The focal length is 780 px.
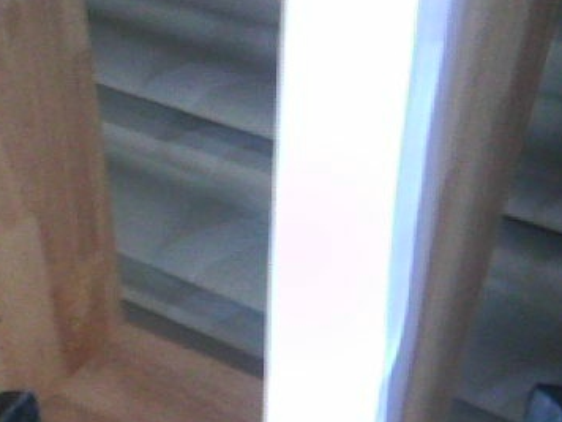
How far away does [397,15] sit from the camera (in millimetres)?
125

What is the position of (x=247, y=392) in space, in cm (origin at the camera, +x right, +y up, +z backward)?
(-3.1, -16.6, -70.7)

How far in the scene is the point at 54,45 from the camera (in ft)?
1.918

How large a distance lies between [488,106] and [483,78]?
2.9 centimetres

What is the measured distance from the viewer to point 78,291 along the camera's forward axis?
693 millimetres

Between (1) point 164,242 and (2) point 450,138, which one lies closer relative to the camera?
(2) point 450,138

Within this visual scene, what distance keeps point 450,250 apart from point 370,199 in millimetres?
80

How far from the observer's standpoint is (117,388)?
0.709 metres

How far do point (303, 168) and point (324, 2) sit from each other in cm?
3.1

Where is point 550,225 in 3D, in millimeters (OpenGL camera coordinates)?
(198, -10, -575)

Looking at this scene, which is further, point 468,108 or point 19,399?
point 468,108

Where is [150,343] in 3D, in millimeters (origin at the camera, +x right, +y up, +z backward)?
(-128, -130, -758)

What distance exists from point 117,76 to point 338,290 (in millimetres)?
589

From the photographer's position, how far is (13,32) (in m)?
0.543

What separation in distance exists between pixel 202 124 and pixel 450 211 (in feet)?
1.712

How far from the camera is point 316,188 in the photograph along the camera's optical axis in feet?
0.483

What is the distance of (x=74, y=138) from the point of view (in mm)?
634

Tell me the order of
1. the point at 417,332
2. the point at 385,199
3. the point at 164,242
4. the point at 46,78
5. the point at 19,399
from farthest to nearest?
the point at 164,242, the point at 46,78, the point at 417,332, the point at 385,199, the point at 19,399

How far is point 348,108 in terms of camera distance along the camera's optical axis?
0.137m

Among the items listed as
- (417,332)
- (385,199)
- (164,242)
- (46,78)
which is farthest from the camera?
(164,242)

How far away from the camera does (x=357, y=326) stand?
0.162m

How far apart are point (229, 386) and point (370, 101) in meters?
0.609

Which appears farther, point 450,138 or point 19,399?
point 450,138
